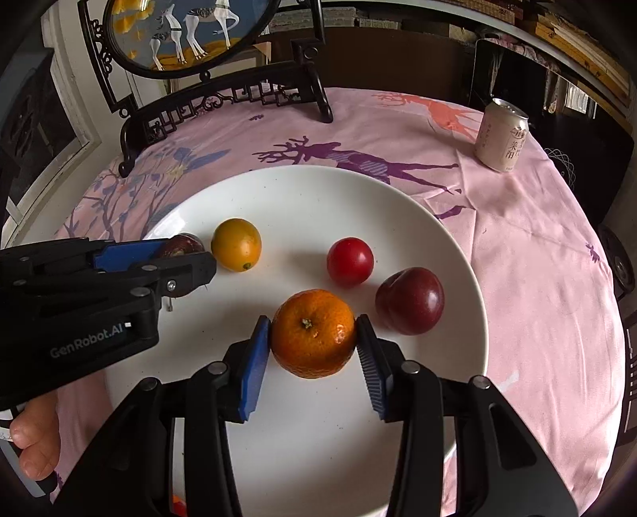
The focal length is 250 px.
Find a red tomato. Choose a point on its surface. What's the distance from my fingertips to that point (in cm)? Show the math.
Where the fingertips would meet: at (317, 327), depth: about 12.9 cm
Red tomato: at (350, 257), depth: about 14.4 cm
Ahead = object depth - fingertip depth = 14.4 - 12.9 = 1.5 cm
Right of the fingertips: about 2.0 cm
Down from the fingertips: about -3.8 cm
Straight-line distance = sqrt(ahead^2 + right^2 + down^2) = sqrt(1.5^2 + 2.0^2 + (-3.8)^2) = 4.5 cm
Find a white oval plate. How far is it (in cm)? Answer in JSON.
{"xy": [313, 453], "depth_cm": 10.6}
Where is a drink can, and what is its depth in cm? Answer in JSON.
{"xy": [503, 131], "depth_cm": 19.9}
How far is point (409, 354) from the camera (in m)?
0.133
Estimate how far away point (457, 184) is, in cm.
22.2
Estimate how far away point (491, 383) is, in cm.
6.1
